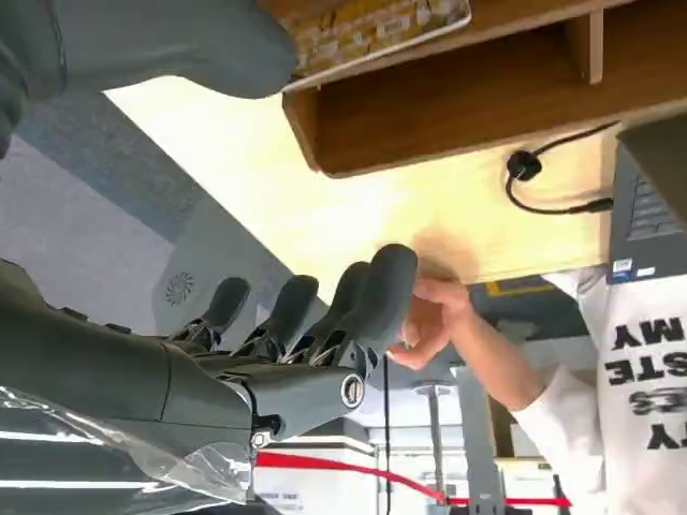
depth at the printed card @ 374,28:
14.2 centimetres
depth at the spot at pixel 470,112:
17.8 centimetres
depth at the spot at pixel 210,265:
120.2 centimetres
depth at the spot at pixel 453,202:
45.1 centimetres
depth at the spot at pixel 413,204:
45.4 centimetres
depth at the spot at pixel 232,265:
119.4 centimetres
